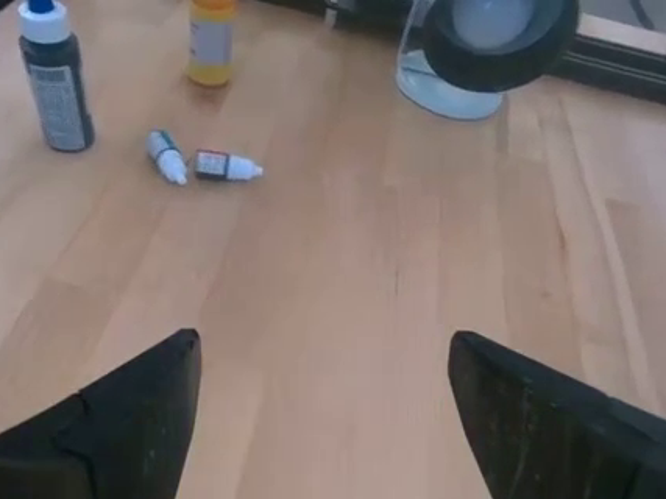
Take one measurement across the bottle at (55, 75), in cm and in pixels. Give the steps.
Real size ≈ 3.3 cm
Endpoints: (29, 81), (79, 70)
Size in pixels = sqrt((79 - 29)^2 + (81 - 70)^2) = 51 px
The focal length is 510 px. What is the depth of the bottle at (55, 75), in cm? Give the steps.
Depth = focal length * real size / size in pixels = 510 * 3.3 / 51 = 33.0 cm
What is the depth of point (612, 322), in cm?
34.3
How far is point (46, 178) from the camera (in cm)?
34.8
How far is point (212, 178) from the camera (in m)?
0.366
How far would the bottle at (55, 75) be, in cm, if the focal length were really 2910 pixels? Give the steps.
Depth = focal length * real size / size in pixels = 2910 * 3.3 / 51 = 188.3 cm
